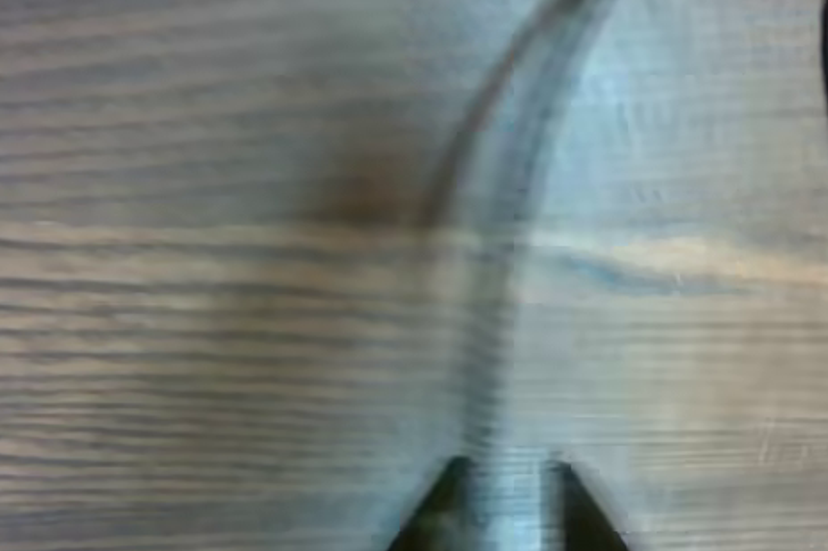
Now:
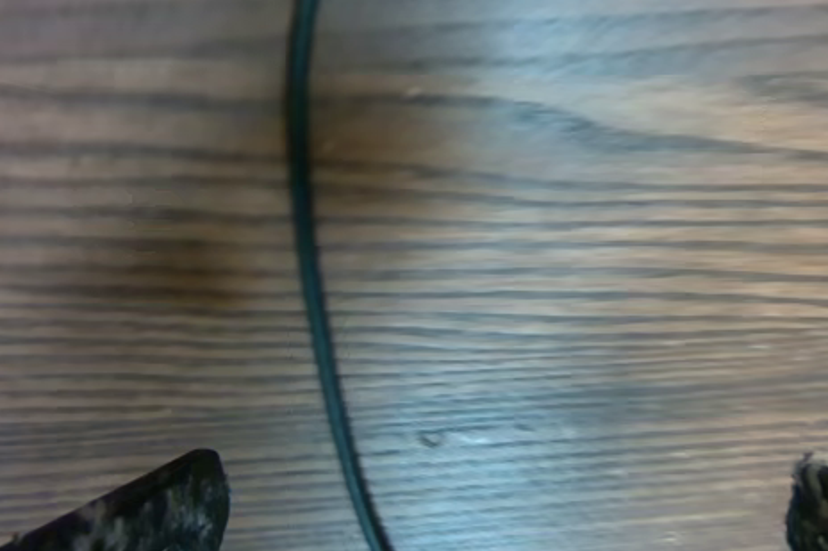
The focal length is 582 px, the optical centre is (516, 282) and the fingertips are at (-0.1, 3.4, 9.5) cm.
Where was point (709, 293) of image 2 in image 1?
[718, 402]
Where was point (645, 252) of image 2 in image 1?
[665, 369]
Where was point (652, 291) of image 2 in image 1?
[671, 401]
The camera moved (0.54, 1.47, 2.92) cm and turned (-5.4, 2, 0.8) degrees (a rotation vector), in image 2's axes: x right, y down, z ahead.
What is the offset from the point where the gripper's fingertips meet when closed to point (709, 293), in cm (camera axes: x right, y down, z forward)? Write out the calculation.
In image 1: (718, 402)
Lens distortion: small
Without the rotation = (718, 402) rotated by (5.4, -2, -0.8) degrees = (694, 342)
Disparity in y = 342 - 293 = 49 px
Pixels from centre = 342 - 282 = 60 px
Depth = (focal length · move down - pixels from centre · move ahead) / disparity = (582 · 1.47 - 60 · 2.92) / 49 = (855.54 - 175.2) / 49 = 680.34 / 49 = 13.9 cm
Right of the camera = (x - centre x) · depth / focal length = (709 - 516) · 13.9 / 582 = 4.6 cm
Down from the camera = (y - centre y) · depth / focal length = (293 - 282) · 13.9 / 582 = 0.3 cm
From the fingertips = (right, down, depth) - fingertips = (4.6, 0.3, 13.9) - (-0.1, 3.4, 9.5) = (4.7, -3.1, 4.4) cm
If I closed now, would that point be between the fingertips? no
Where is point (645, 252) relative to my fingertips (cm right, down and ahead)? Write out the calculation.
In image 1: (665, 369)
Lens distortion: small
Without the rotation = (665, 369) rotated by (5.4, -2, -0.8) degrees = (643, 311)
Disparity in y = 311 - 252 = 59 px
Pixels from centre = 311 - 282 = 29 px
Depth = (focal length · move down - pixels from centre · move ahead) / disparity = (582 · 1.47 - 29 · 2.92) / 59 = (855.54 - 84.68) / 59 = 770.86 / 59 = 13.1 cm
Right of the camera = (x - centre x) · depth / focal length = (645 - 516) · 13.1 / 582 = 2.9 cm
Down from the camera = (y - centre y) · depth / focal length = (252 - 282) · 13.1 / 582 = -0.7 cm
From the fingertips = (right, down, depth) - fingertips = (2.9, -0.7, 13.1) - (-0.1, 3.4, 9.5) = (3.0, -4.1, 3.6) cm
If I closed now, would that point be between the fingertips? no
